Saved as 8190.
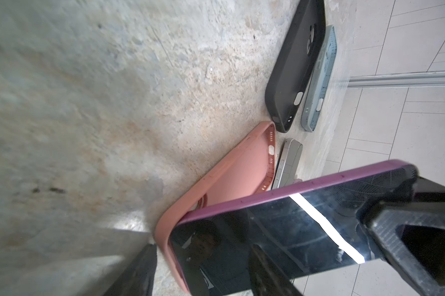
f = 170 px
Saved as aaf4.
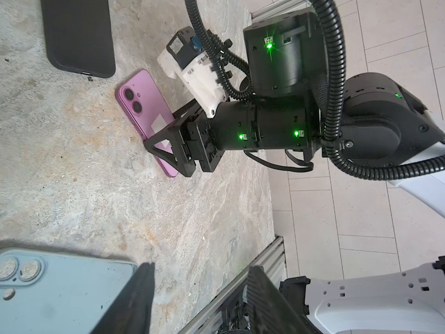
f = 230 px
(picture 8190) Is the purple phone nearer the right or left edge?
right

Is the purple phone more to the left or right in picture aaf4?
left

